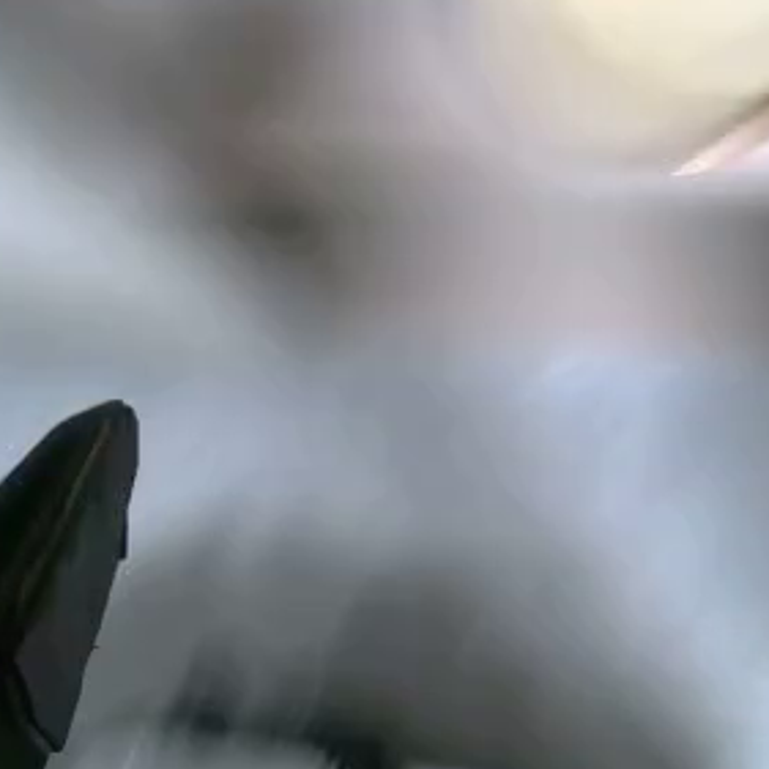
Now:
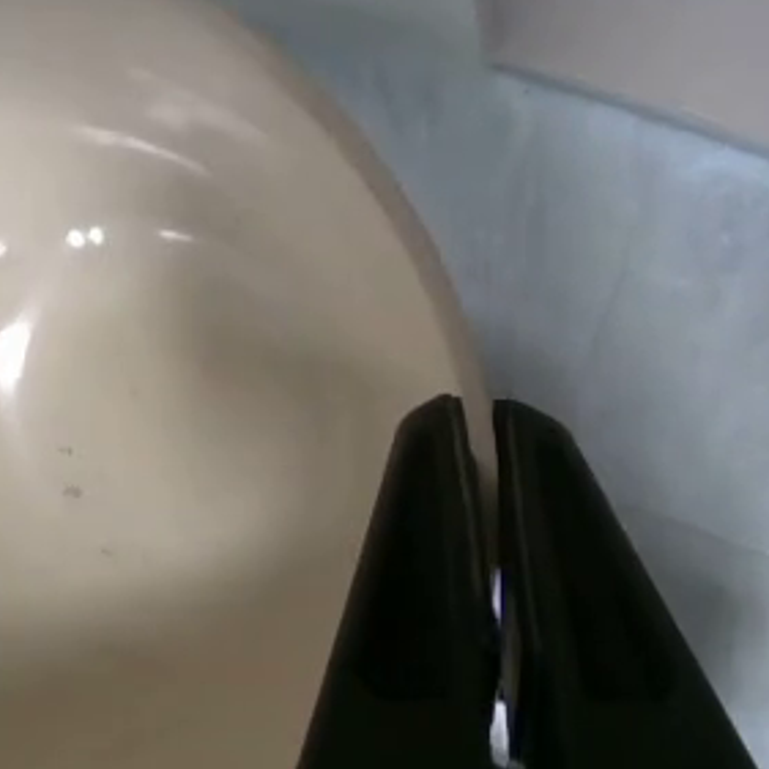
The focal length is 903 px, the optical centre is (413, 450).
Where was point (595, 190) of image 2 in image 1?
[488, 396]
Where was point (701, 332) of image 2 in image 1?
[613, 500]
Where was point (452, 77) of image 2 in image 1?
[344, 329]
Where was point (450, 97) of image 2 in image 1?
[346, 344]
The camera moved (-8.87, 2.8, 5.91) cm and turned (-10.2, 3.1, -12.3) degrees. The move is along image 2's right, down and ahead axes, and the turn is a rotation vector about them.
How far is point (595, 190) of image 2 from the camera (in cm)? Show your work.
Match in image 1: (488, 396)
Lens distortion: small
Corrected for the turn = (488, 396) rotated by (10.2, -3.1, 12.3) degrees = (468, 245)
Shift in x = 468 - 595 = -127 px
Pixels from centre = 468 - 413 = 55 px
Depth = (focal length * move right - pixels from centre * move ahead) / shift = (903 * (-8.87) - 55 * 5.91) / (-127) = (-8009.61 - 325.05) / (-127) = -8334.66 / (-127) = 65.6 cm
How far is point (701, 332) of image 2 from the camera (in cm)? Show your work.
Match in image 1: (613, 500)
Lens distortion: small
Corrected for the turn = (613, 500) rotated by (10.2, -3.1, 12.3) degrees = (565, 376)
Shift in x = 565 - 701 = -136 px
Pixels from centre = 565 - 413 = 152 px
Depth = (focal length * move right - pixels from centre * move ahead) / shift = (903 * (-8.87) - 152 * 5.91) / (-136) = (-8009.61 - 898.32) / (-136) = -8907.93 / (-136) = 65.5 cm
